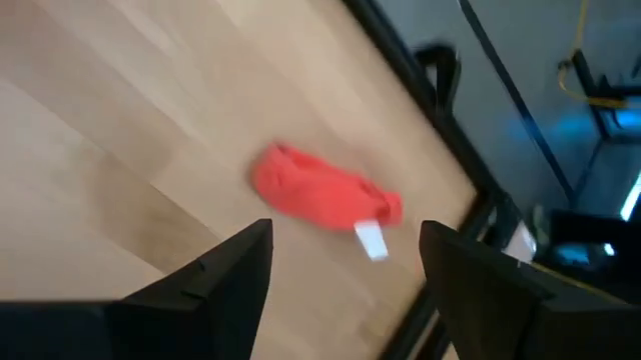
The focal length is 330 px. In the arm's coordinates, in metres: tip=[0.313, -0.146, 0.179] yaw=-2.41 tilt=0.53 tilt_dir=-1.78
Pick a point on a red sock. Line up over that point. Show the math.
Red sock: pixel (323, 198)
Where the gripper would land: (233, 188)
Offset right in the image ≈ 0.073 m
Offset up in the image ≈ -0.009 m
Image right, in the arm's axes = (cos(yaw), sin(yaw)) = (cos(-2.41), sin(-2.41)) = (-0.744, -0.668)
Image up, in the arm's axes = (-sin(yaw), cos(yaw)) = (0.668, -0.744)
Move = offset right * image right + offset up * image up = 0.073 * (-0.744, -0.668) + (-0.009) * (0.668, -0.744) = (-0.060, -0.042) m
New position = tip + move = (0.313, -0.146) + (-0.060, -0.042) = (0.253, -0.188) m
Length of the move = sqrt((-0.060)^2 + (-0.042)^2) = 0.073 m
Lined up to begin with (within 0.02 m)? 0.073 >= 0.02, so no
